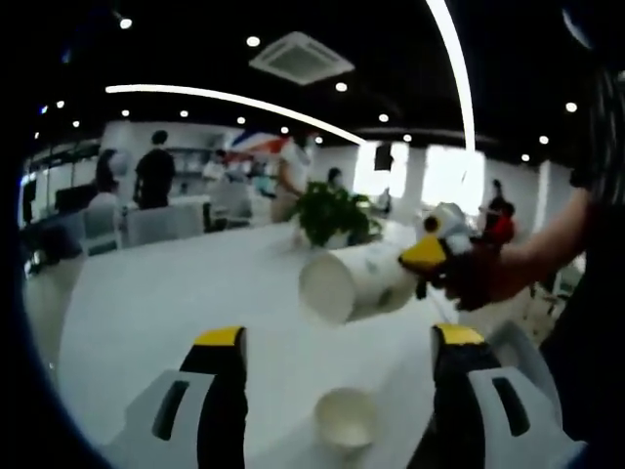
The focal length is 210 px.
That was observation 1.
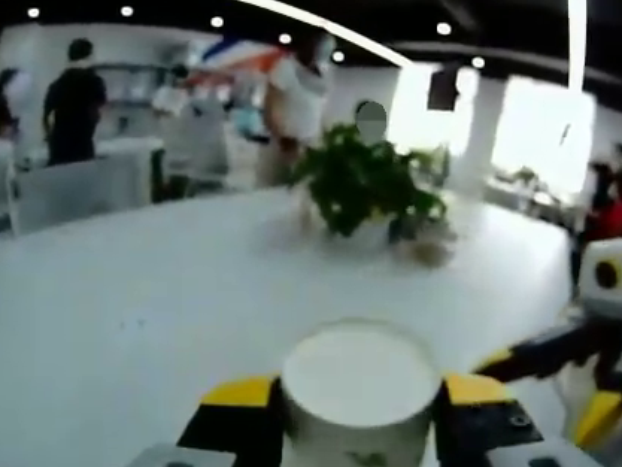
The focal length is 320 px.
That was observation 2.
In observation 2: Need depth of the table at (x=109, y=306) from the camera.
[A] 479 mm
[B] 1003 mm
[A] 479 mm

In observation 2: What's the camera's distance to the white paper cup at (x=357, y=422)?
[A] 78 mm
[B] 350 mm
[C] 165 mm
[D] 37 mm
[A] 78 mm

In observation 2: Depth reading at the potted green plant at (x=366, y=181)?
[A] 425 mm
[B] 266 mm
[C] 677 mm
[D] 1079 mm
[C] 677 mm

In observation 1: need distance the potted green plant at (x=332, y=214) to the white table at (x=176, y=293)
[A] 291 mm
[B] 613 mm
[B] 613 mm

